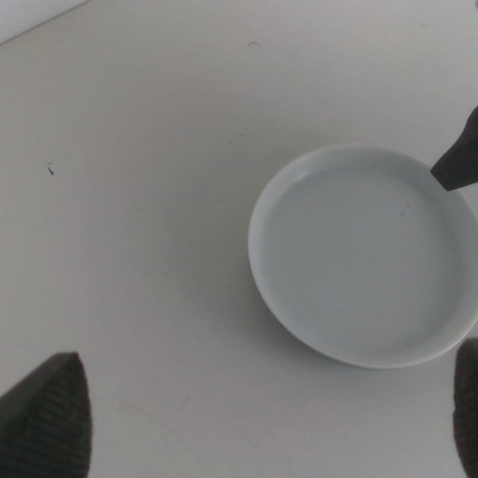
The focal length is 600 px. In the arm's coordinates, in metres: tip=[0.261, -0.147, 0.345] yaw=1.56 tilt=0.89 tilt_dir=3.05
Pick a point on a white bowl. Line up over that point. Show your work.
White bowl: pixel (369, 246)
Spot straight below the gripper: below the image
Offset right in the image ≈ 0.117 m
Offset up in the image ≈ 0.203 m
Image right, in the arm's axes = (cos(yaw), sin(yaw)) = (cos(1.56), sin(1.56)) = (0.011, 1.000)
Image up, in the arm's axes = (-sin(yaw), cos(yaw)) = (-1.000, 0.011)
Move = offset right × image right + offset up × image up = 0.117 × (0.011, 1.000) + 0.203 × (-1.000, 0.011) = (-0.202, 0.119) m
Target = tip + move = (0.261, -0.147) + (-0.202, 0.119) = (0.059, -0.028) m
Distance to move = √((-0.202)² + 0.119²) = 0.234 m
Lined up before moving (within 0.02 m)? 0.234 ≥ 0.02, so no
